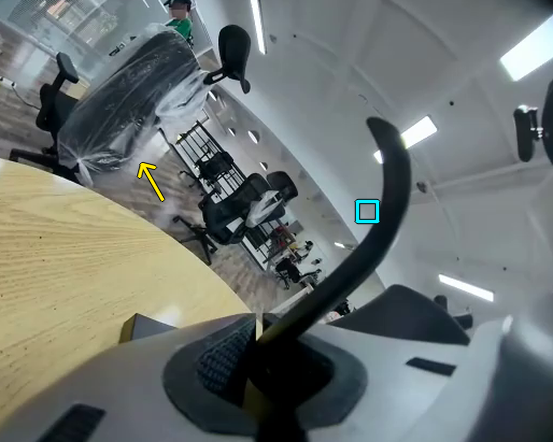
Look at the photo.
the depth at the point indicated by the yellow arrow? 183 cm, roughly.
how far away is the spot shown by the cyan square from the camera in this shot The spot shown by the cyan square sits about 386 cm away.
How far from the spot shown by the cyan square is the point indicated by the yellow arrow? It's about 467 cm.
